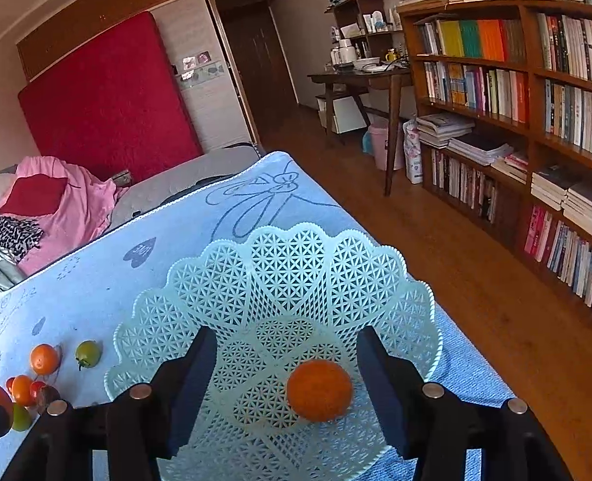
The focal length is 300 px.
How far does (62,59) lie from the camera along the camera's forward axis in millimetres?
2029

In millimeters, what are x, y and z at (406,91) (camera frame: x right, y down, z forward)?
(743, -997, 1737)

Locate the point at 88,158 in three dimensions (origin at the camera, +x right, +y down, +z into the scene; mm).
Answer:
(-2178, -905, 2550)

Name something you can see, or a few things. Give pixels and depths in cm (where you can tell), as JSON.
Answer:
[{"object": "bookshelf", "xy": [581, 142]}, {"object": "basket", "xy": [268, 260], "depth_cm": 26.6}, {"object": "smaller orange", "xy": [319, 397], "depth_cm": 15.3}]

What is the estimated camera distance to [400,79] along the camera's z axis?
4.720ft

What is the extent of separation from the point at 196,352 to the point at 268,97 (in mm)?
5565

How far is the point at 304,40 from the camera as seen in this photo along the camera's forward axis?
3.511m

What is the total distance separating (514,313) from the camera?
0.905m

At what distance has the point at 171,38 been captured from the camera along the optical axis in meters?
2.477

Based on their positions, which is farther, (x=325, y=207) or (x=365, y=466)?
(x=325, y=207)

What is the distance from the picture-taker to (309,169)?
2.463 metres

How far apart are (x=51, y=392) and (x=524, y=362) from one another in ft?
3.887

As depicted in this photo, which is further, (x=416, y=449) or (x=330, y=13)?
(x=330, y=13)

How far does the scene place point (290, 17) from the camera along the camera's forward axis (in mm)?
3571

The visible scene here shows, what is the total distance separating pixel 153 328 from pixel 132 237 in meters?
0.335

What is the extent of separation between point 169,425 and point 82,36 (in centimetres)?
388.5

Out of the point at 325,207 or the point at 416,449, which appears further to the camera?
the point at 325,207

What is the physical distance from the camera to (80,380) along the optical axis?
23.6 cm
